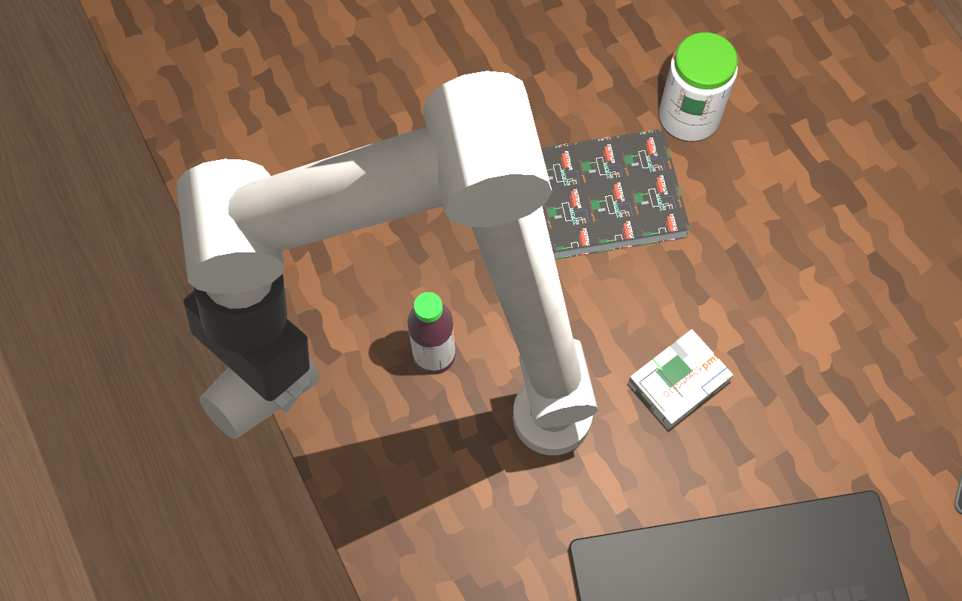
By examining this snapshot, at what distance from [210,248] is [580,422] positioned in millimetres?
621

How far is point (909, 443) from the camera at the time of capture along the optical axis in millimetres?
1360

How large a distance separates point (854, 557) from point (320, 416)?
0.62m

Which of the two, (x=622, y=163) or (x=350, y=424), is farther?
(x=622, y=163)

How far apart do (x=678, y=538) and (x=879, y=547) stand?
0.22 metres

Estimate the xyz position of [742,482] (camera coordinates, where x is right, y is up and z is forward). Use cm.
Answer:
(29.8, -20.7, 134.4)

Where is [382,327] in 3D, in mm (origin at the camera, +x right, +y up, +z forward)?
(-118, -32, 1418)

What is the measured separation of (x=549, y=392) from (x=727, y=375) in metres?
0.27

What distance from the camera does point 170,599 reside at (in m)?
2.21

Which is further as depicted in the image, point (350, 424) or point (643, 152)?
point (643, 152)

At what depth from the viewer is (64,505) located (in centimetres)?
228.2

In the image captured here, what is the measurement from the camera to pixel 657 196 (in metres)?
1.45

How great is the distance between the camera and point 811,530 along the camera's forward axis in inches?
51.63

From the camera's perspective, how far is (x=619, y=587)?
4.230 feet

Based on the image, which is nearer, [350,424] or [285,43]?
[350,424]

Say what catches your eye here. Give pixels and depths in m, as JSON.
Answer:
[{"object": "book", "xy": [612, 194], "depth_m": 1.453}, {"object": "bottle", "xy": [431, 334], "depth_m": 1.284}]

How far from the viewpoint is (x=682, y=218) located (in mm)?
1441

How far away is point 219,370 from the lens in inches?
93.85
